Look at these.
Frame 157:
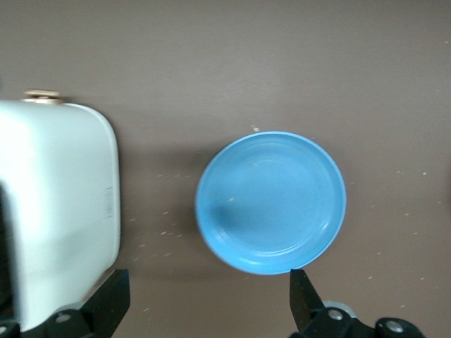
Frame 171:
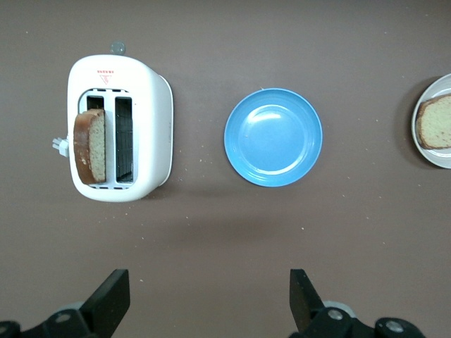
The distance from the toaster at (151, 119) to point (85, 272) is 0.416 meters.
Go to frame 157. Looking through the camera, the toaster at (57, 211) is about 0.229 meters away.
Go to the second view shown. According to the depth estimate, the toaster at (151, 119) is 0.413 meters from the camera.
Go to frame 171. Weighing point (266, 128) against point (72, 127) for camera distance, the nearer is point (72, 127).
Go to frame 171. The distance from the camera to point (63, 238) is 0.594 meters.
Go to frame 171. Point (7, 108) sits 0.551 meters from the camera.
